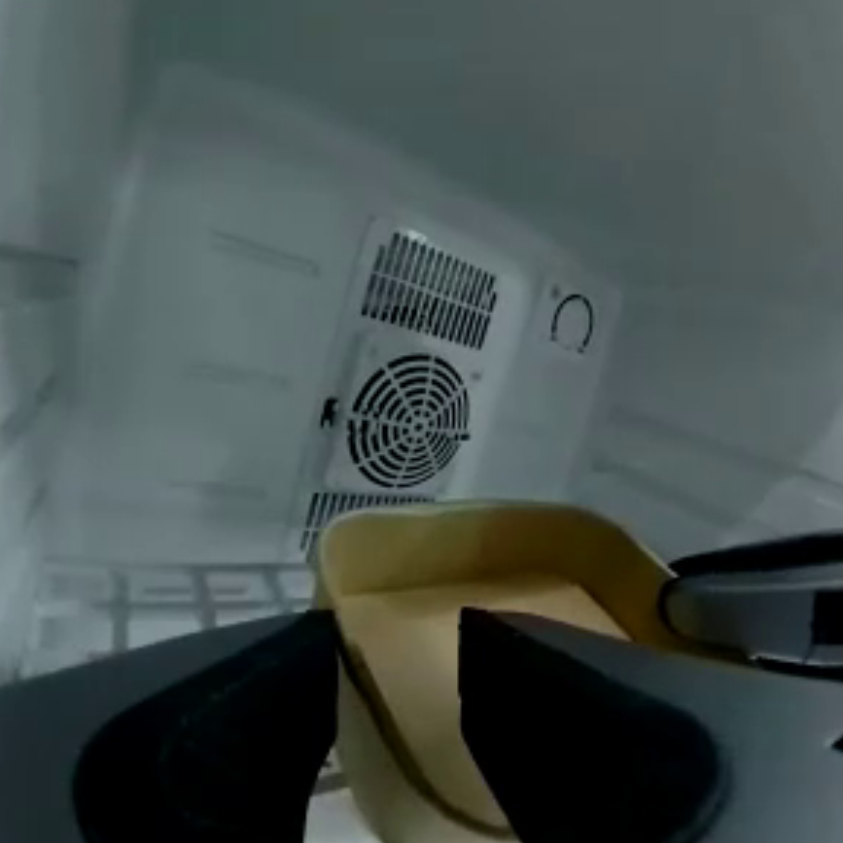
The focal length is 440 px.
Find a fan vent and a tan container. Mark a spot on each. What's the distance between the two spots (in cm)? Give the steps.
Fan vent: at (430, 293), depth ≈ 24.6 cm
Tan container: at (398, 576), depth ≈ 14.9 cm
Offset in the image plane ≈ 12.3 cm
Depth offset = 24.6 - 14.9 = 9.7 cm
Total distance = √(offset in the image plane² + depth offset²) = √(12.3² + 9.7²) = 15.7 cm
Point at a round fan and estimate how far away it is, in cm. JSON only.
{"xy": [409, 412], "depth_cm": 24.5}
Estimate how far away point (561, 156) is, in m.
0.171
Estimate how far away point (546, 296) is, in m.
0.291
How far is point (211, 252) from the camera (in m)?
0.184
